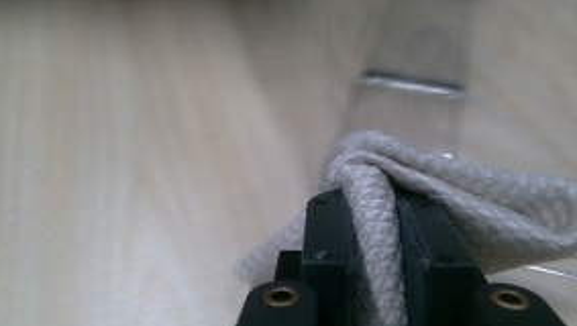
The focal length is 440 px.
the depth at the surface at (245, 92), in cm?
The surface at (245, 92) sits about 19.1 cm away.

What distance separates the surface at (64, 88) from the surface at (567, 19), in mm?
237 mm or so.

